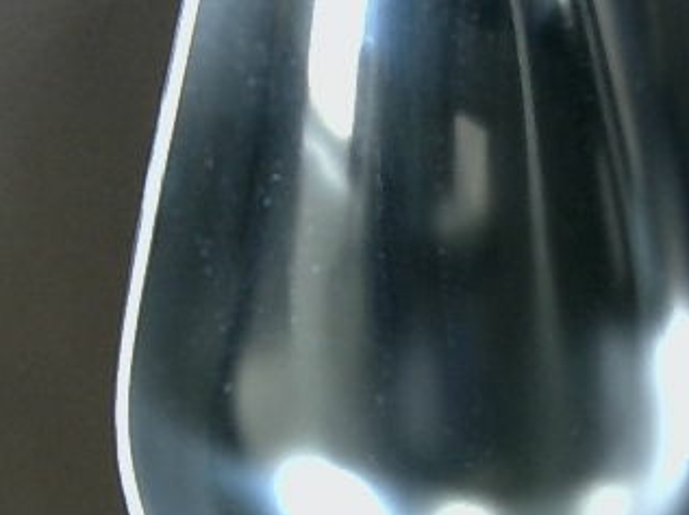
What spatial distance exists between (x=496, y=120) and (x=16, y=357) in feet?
0.314

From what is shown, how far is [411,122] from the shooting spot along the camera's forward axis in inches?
6.30

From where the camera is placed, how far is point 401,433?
0.151 m

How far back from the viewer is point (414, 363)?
153 millimetres

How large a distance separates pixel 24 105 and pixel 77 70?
1.1cm

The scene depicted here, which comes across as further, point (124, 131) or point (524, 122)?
point (124, 131)

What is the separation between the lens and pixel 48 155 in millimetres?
185

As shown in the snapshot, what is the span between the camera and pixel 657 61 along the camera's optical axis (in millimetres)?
158

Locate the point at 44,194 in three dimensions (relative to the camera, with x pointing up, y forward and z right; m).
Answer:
(0.011, 0.185, -0.053)

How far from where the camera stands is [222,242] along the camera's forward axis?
0.151 metres

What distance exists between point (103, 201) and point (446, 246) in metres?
0.065

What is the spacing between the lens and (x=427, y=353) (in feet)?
0.504

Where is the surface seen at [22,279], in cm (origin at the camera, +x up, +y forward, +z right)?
(-0.4, 18.5, -5.7)

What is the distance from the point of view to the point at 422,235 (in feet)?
0.517

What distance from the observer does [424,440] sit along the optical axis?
15.1 cm

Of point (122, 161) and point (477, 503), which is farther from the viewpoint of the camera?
point (122, 161)

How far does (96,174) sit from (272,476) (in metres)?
0.067

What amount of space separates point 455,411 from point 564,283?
0.026 metres

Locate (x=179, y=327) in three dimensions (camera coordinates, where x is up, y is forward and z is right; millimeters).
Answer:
(-10, 146, -24)

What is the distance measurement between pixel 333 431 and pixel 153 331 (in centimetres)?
3.1

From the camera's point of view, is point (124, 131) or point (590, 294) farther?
point (124, 131)
